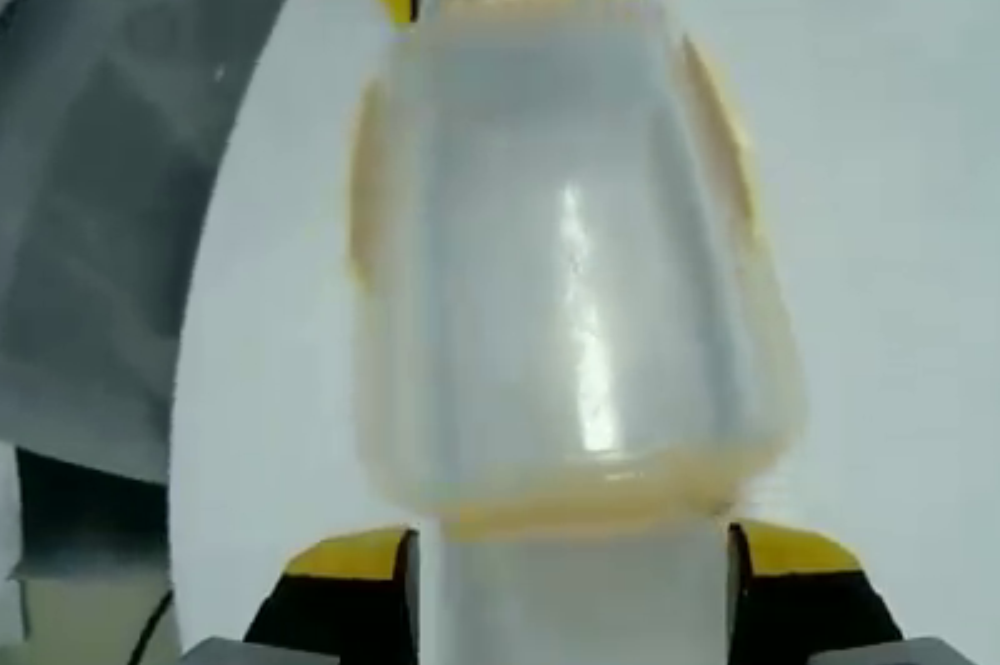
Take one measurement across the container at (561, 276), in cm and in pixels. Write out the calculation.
Actual size ~ 17.4 cm
Edges: (355, 279), (766, 242)
Size in the image = sqrt((766 - 355)**2 + (279 - 242)**2) = 413 px
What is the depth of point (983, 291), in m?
0.189
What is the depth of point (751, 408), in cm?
17.2
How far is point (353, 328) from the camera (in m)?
0.208
